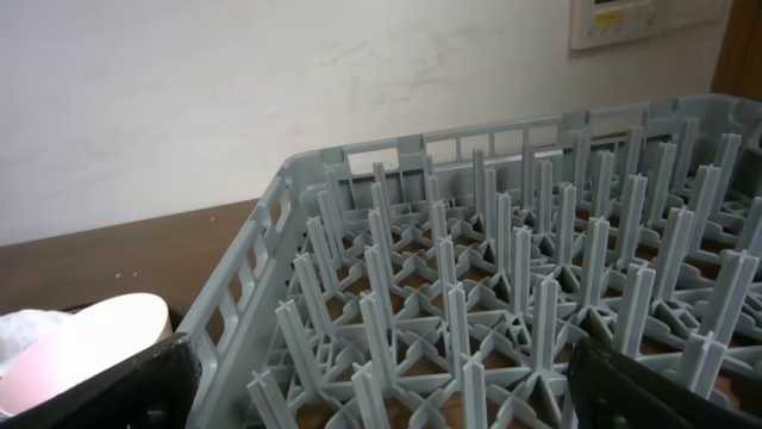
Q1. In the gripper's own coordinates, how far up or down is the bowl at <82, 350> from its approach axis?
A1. 18.8 cm down.

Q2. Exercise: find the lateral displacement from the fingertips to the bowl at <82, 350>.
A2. 27.0 cm left.

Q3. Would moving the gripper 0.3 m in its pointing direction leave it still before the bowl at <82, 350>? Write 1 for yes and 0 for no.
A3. 0

